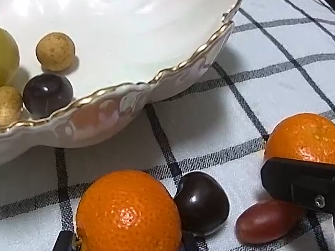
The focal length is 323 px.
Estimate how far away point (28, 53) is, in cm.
22.2
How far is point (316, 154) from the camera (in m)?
0.123
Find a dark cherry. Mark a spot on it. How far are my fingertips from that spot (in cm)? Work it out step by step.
Where the fingertips would meet: at (123, 242), depth ≈ 13.1 cm
Dark cherry: at (201, 203), depth ≈ 12.8 cm
Forward = object depth - fingertip depth = 12.8 - 13.1 = -0.3 cm
Right of the fingertips ≈ 3.2 cm
Down from the fingertips ≈ -1.6 cm
Straight-line distance = sqrt(forward^2 + right^2 + down^2) = sqrt((-0.3)^2 + 3.2^2 + (-1.6)^2) = 3.6 cm
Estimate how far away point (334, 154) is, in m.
0.121
